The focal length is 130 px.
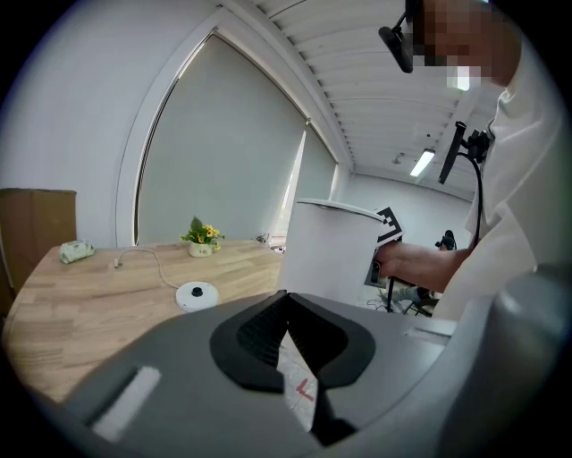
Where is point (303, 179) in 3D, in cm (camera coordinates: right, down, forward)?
(29.5, -83.0, 223.1)

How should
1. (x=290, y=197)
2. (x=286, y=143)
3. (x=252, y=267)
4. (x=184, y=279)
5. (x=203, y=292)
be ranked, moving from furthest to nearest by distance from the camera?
(x=290, y=197) > (x=286, y=143) > (x=252, y=267) > (x=184, y=279) > (x=203, y=292)

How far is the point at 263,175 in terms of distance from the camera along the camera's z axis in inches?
59.33

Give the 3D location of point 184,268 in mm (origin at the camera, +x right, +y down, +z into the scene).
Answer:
(-452, 184, 504)

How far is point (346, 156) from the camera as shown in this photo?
3.097 meters

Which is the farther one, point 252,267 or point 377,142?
point 377,142

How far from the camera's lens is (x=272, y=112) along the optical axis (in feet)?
4.194

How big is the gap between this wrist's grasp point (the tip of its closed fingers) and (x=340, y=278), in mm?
65

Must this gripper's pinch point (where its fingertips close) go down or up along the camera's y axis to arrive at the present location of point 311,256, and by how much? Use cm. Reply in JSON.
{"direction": "up", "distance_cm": 2.1}

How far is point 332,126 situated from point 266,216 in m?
2.009

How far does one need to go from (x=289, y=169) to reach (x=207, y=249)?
1597 mm

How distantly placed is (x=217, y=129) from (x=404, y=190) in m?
4.650

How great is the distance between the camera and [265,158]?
1449mm

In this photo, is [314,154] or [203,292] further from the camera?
[314,154]

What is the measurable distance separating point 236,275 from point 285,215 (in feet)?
5.177

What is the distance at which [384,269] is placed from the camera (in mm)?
227

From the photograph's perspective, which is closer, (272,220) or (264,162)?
(264,162)

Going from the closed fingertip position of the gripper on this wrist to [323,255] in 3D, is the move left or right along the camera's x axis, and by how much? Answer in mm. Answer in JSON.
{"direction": "right", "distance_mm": 33}

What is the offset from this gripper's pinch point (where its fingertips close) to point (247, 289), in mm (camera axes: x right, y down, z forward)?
(-170, 203, 409)

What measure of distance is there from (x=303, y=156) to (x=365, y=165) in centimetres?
276.0

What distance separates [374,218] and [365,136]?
3206 millimetres

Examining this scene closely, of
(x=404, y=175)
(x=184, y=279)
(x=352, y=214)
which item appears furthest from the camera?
(x=404, y=175)

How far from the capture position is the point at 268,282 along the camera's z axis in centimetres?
61.6

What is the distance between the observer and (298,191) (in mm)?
2220

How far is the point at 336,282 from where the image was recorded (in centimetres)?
14.6

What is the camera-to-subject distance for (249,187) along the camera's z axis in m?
1.398

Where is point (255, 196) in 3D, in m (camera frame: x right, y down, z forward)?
(-0.356, -0.359, 1.503)
